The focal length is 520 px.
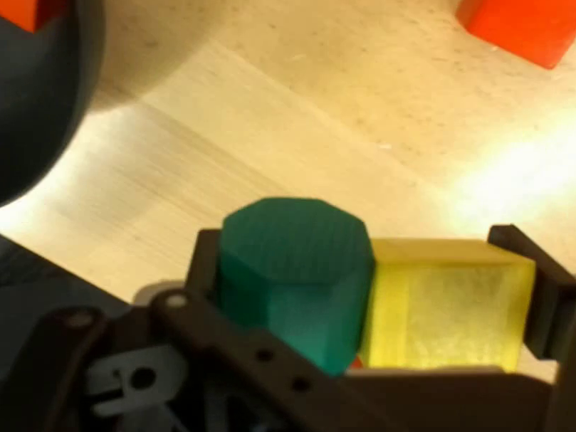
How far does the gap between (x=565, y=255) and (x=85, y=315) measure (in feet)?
0.823

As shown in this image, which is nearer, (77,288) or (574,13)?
(574,13)

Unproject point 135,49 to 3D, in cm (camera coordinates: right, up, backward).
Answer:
(-7.4, 8.1, -25.4)

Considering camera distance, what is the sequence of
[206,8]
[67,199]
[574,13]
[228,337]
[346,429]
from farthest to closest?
[67,199] → [206,8] → [574,13] → [228,337] → [346,429]

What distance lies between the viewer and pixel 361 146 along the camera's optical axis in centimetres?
26.0

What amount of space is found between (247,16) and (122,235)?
0.148 m

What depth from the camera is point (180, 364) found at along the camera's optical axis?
101 mm

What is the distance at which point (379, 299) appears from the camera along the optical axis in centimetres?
13.4

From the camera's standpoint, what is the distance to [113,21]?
24.9cm

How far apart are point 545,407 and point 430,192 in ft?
0.653

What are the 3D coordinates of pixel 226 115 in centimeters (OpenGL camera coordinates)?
(-3.1, 5.0, -26.3)

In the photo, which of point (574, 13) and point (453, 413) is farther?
point (574, 13)

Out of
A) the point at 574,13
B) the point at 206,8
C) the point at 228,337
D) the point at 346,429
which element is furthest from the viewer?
the point at 206,8

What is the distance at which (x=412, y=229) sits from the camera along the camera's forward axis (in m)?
0.279

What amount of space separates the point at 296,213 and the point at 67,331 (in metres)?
0.072

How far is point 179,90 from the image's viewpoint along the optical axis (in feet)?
0.856

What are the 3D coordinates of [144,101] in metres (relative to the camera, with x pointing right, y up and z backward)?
(-0.074, 0.059, -0.267)

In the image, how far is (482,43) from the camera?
230 mm

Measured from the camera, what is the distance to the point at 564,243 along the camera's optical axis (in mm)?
272

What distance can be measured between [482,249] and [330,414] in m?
0.091

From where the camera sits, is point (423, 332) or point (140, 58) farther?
point (140, 58)

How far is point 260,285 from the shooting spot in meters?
0.125

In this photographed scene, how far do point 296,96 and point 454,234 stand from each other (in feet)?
0.361
